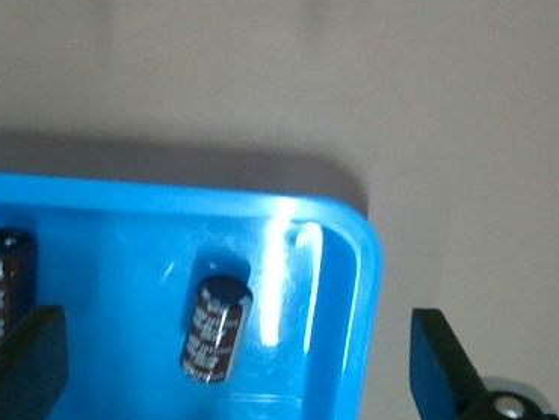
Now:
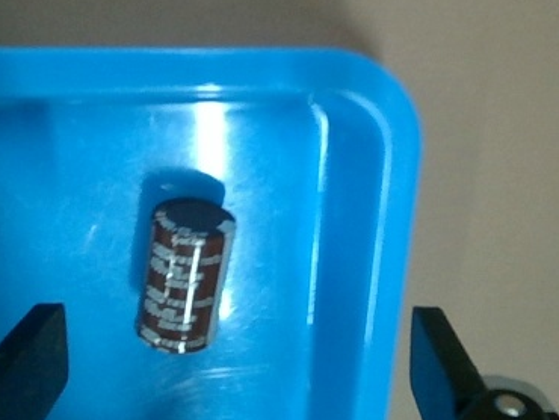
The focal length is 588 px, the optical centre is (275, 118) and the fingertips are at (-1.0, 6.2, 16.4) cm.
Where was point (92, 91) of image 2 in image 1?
[161, 209]
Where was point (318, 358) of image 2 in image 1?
[307, 399]
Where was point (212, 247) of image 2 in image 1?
[233, 314]
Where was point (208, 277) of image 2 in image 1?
[229, 334]
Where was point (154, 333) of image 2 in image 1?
[191, 366]
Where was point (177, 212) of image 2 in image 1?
[214, 286]
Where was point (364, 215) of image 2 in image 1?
[342, 304]
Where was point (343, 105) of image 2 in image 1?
[329, 230]
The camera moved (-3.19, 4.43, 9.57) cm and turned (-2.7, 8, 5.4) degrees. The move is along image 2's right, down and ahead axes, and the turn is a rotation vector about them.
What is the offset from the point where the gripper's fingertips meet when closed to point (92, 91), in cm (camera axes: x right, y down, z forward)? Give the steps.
In image 1: (161, 209)
Lens distortion: small
With the camera's turn undone = (161, 209) rotated by (2.7, -8, -5.4) degrees = (82, 198)
Disparity in y = 198 - 91 = 107 px
Pixels from centre = 198 - 118 = 80 px
Depth = (focal length * move down - pixels from centre * move ahead) / disparity = (588 * 4.43 - 80 * 9.57) / 107 = (2604.84 - 765.6) / 107 = 1839.24 / 107 = 17.2 cm
Right of the camera = (x - centre x) * depth / focal length = (92 - 275) * 17.2 / 588 = -5.4 cm
Down from the camera = (y - centre y) * depth / focal length = (91 - 118) * 17.2 / 588 = -0.8 cm
From the fingertips = (right, down, depth) - fingertips = (-5.4, -0.8, 17.2) - (-1.0, 6.2, 16.4) = (-4.4, -7.0, 0.8) cm
Between the fingers? no
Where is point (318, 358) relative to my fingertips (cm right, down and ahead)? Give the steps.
In image 1: (307, 399)
Lens distortion: small
With the camera's turn undone = (307, 399) rotated by (2.7, -8, -5.4) degrees = (250, 365)
Disparity in x = 250 - 318 = -68 px
Pixels from centre = 250 - 275 = -25 px
Depth = (focal length * move right - pixels from centre * move ahead) / disparity = (588 * (-3.19) - (-25) * 9.57) / (-68) = (-1875.72 - (-239.25)) / (-68) = -1636.47 / (-68) = 24.1 cm
Right of the camera = (x - centre x) * depth / focal length = (318 - 275) * 24.1 / 588 = 1.8 cm
Down from the camera = (y - centre y) * depth / focal length = (358 - 118) * 24.1 / 588 = 9.8 cm
From the fingertips = (right, down, depth) - fingertips = (1.8, 9.8, 24.1) - (-1.0, 6.2, 16.4) = (2.8, 3.6, 7.7) cm
Between the fingers? no
